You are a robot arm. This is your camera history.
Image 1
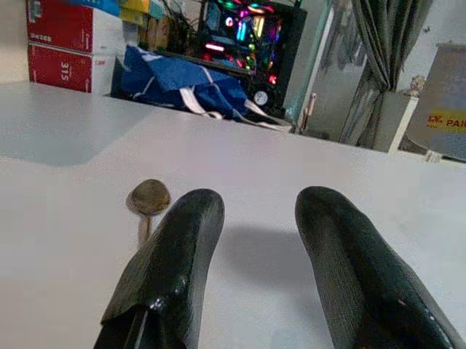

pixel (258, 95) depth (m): 0.979
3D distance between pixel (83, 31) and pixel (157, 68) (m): 0.185
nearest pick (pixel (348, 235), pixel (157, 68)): pixel (348, 235)
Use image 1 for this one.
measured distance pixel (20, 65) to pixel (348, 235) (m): 0.830
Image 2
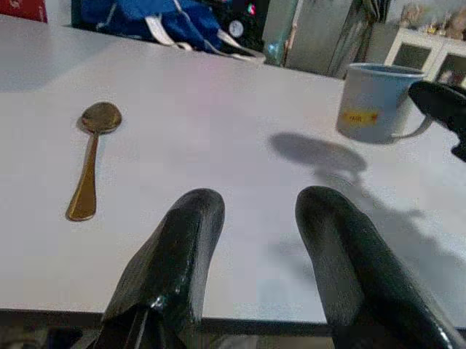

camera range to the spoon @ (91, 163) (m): 0.250
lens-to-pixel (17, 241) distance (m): 0.176
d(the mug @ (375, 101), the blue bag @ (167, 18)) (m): 0.678
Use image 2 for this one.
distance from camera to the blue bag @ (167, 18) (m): 0.787
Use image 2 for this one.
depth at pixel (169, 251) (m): 0.064
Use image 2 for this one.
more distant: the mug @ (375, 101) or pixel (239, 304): mug @ (375, 101)
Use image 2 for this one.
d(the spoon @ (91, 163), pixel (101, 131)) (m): 0.059
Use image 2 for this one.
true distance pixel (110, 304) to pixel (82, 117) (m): 0.291
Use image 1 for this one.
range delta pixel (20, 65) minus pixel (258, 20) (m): -0.449
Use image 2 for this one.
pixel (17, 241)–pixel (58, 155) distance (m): 0.097
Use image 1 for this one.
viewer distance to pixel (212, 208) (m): 0.093
